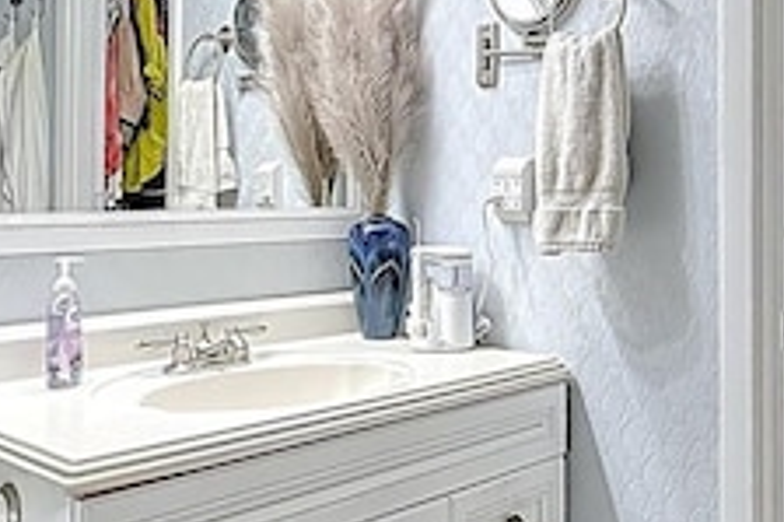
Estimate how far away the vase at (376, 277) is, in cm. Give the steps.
Opposite edges: (380, 214), (380, 340)
True size ≈ 26.3 cm
Size in the image = 340 - 214 = 126 px
Focal length ≈ 1070 px
Distance = focal length × true size / size in the image = 1070 × 26.3 / 126 = 223.3 cm
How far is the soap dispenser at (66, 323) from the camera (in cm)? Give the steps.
Opposite edges: (64, 257), (63, 389)
True size ≈ 21.8 cm
Size in the image = √((64 - 63)² + (389 - 257)²) = 132 px
Distance = focal length × true size / size in the image = 1070 × 21.8 / 132 = 176.7 cm
